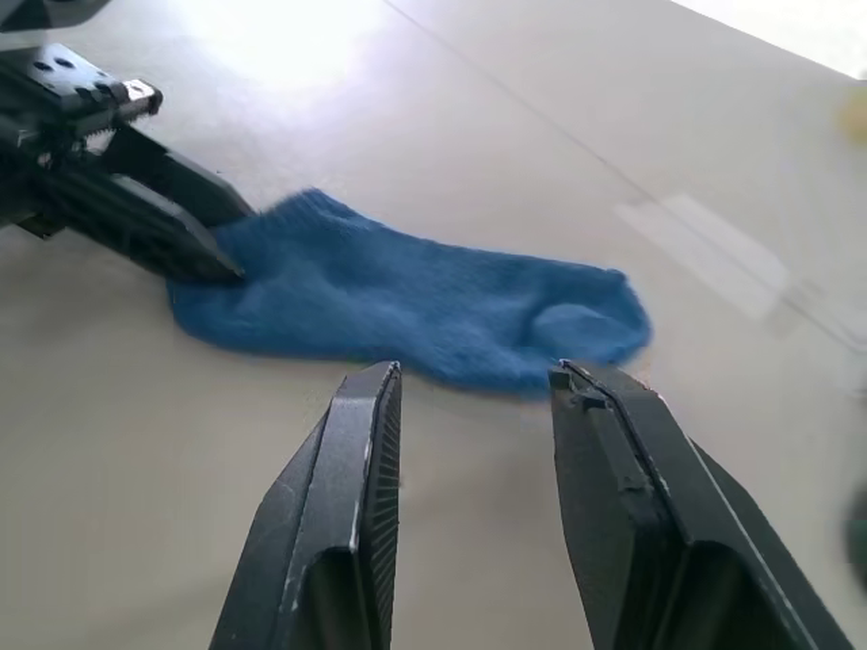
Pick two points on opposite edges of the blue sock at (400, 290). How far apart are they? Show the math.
Physical size: about 16.0 cm
Edge pixels: (241, 264), (650, 331)
Size in the image = sqrt((650 - 241)^2 + (331 - 264)^2) = 414 px
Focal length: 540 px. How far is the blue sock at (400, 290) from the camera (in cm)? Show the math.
Depth = focal length * physical size / size in the image = 540 * 16.0 / 414 = 20.9 cm
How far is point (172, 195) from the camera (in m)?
0.211
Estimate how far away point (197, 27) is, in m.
0.376
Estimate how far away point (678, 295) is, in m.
0.236
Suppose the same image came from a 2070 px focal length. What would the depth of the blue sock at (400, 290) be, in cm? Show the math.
Depth = focal length * physical size / size in the image = 2070 * 16.0 / 414 = 80.0 cm
